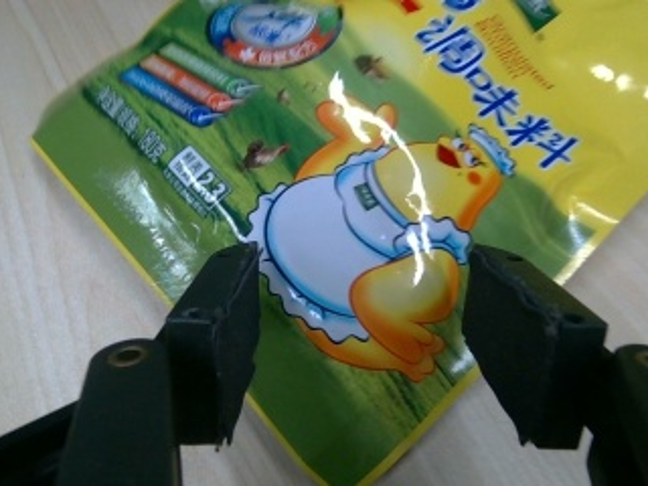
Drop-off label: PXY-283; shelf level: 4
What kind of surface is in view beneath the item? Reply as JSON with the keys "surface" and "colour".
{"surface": "smooth, wood-grain surface", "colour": "pale beige"}
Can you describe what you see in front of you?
A shiny green and yellow packet lies on a pale surface, printed with a cartoon chicken in a white apron and some Chinese text. Two black gripper fingers reach in from the lower left and lower right, on either side of the packet.
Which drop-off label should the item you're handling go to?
It should go to the drop-off labelled PXY-283.
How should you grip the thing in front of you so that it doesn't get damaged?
Pinch it gently by an edge, without squeezing hard, so the thin, flexible packaging doesn't tear or burst.
how far between the surface at column 264, row 181 and the pouch at pixel column 377, row 152
3.2 cm
How far is the pouch at pixel column 377, row 152 from me, looking through this camera?
11.9 cm
